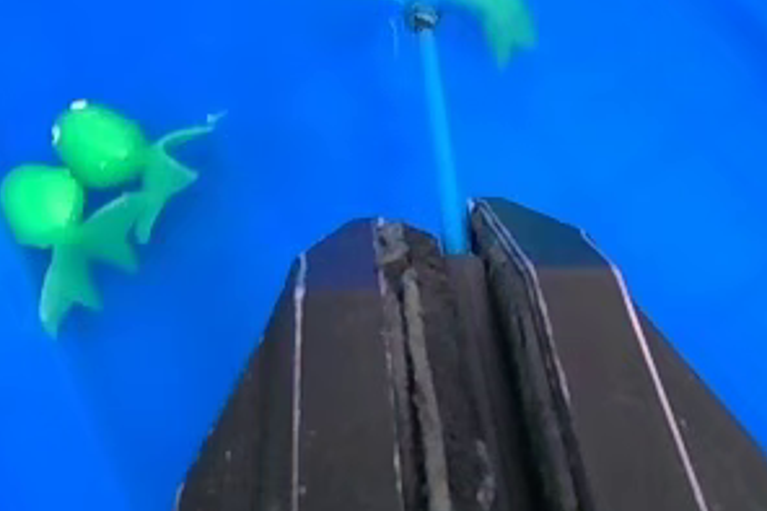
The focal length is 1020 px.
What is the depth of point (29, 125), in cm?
25.1
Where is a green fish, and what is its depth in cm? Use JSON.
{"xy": [104, 149], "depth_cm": 22.4}
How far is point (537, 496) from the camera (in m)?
0.063
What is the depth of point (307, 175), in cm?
22.5
